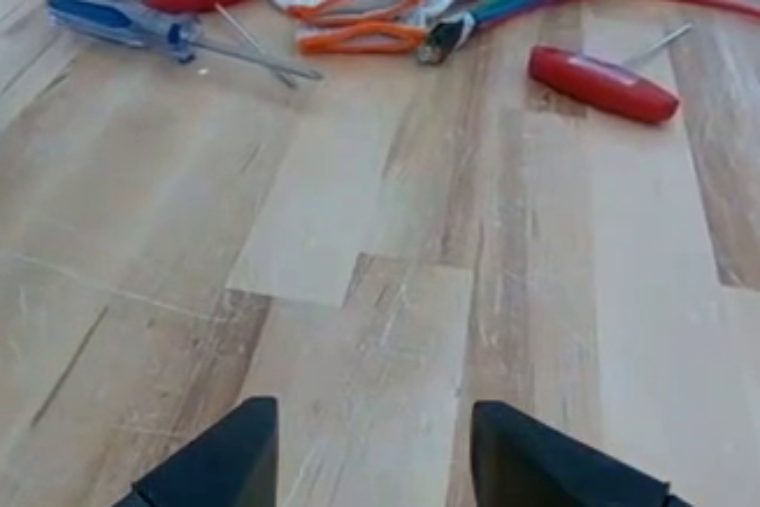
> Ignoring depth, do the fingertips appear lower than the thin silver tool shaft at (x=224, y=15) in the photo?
yes
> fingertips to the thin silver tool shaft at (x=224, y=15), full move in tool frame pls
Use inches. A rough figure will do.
2 left, 3 up, 15 forward
